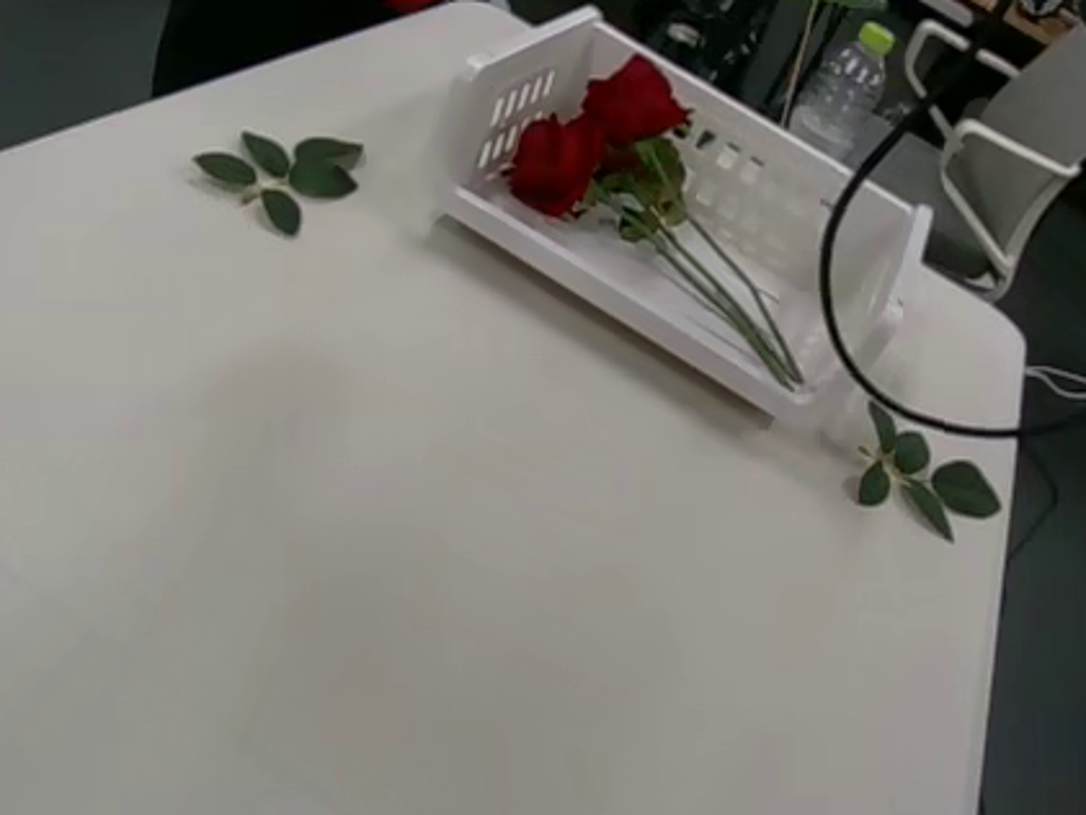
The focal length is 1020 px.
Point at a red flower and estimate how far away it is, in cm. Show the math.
Pixel: (553, 166)
Opposite edges: (535, 206), (572, 121)
Size in pixels = √((572 − 535)² + (206 − 121)²) = 93 px
Physical size ≈ 7.4 cm
Distance = focal length × physical size / size in pixels = 1020 × 7.4 / 93 = 81.2 cm
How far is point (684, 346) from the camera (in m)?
0.74
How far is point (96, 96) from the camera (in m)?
2.04
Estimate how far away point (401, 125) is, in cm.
88.4
